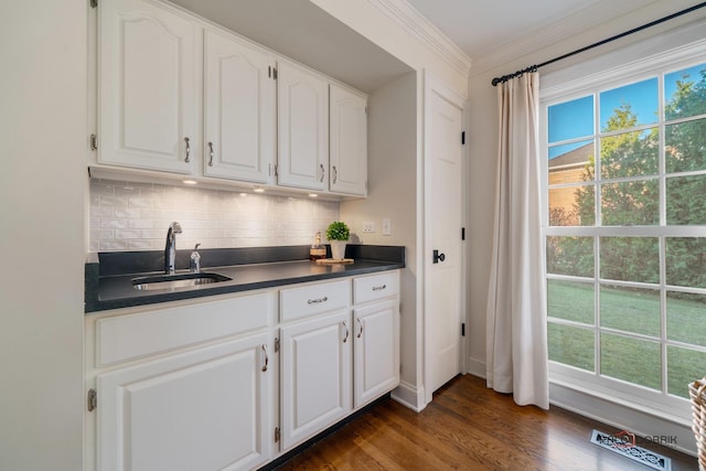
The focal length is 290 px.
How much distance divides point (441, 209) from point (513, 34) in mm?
1329

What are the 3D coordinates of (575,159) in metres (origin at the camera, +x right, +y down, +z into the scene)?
(1.56, -0.53, 2.01)

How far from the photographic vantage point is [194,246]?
173 cm

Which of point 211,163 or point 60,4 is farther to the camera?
point 211,163

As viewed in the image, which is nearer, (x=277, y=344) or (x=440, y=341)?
(x=277, y=344)

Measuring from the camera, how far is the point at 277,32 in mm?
1537

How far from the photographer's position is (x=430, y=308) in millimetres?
2113

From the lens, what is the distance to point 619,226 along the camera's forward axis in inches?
71.4

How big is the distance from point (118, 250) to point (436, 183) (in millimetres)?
2021

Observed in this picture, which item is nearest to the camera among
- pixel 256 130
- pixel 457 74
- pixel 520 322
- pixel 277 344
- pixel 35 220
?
pixel 35 220

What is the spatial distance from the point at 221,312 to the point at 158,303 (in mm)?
235

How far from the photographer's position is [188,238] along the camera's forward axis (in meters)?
1.70

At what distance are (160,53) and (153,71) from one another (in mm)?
93

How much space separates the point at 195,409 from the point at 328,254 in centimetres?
140

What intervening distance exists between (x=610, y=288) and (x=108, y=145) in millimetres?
2853

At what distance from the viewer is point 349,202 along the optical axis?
7.87ft

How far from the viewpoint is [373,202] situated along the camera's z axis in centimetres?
221

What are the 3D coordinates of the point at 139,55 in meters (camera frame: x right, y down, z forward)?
(-0.93, -0.79, 1.25)

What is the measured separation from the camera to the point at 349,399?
66.7 inches

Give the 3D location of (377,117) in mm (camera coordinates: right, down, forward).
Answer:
(190, -901, 2186)

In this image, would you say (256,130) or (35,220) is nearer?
(35,220)

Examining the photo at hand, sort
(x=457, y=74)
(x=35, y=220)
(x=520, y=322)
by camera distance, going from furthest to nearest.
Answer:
(x=457, y=74)
(x=520, y=322)
(x=35, y=220)

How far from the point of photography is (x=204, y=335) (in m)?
1.15
